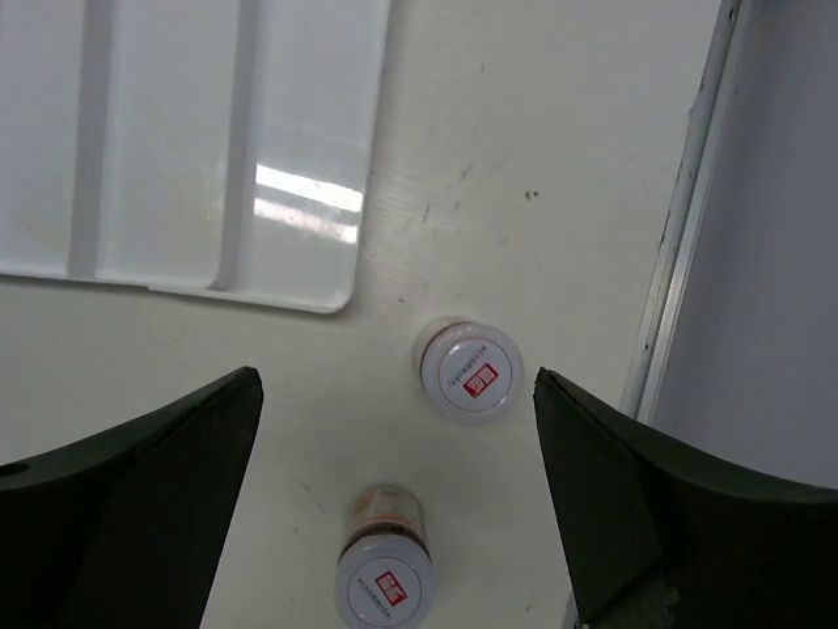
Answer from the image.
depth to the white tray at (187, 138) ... 0.37 m
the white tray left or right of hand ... Left
